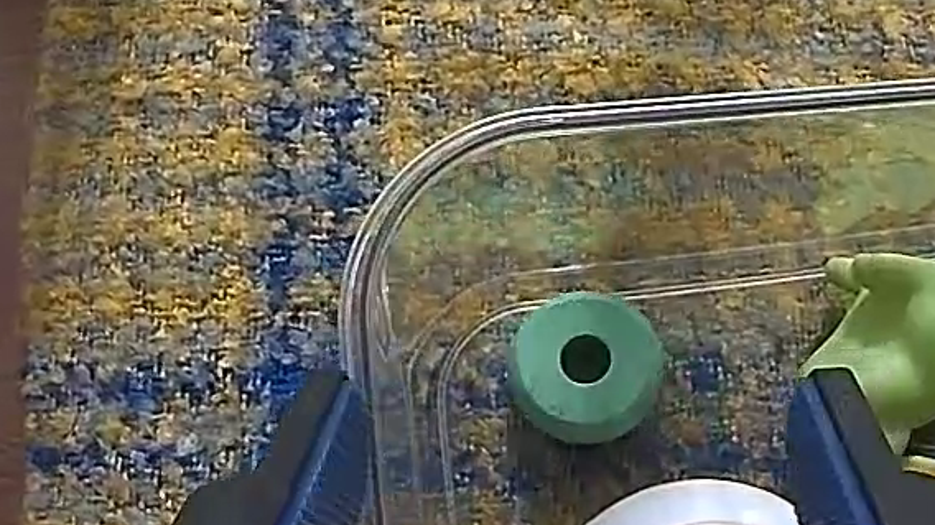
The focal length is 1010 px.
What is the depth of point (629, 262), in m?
0.236
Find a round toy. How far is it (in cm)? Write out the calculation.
Position in the image: (590, 359)
Opposite edges: (511, 368), (664, 368)
Span in the image = 664 - 511 = 153 px
Physical span ≈ 3.3 cm
Depth = focal length * physical span / span in the image = 1010 * 3.3 / 153 = 21.8 cm
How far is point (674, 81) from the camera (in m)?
0.255
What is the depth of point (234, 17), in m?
0.253
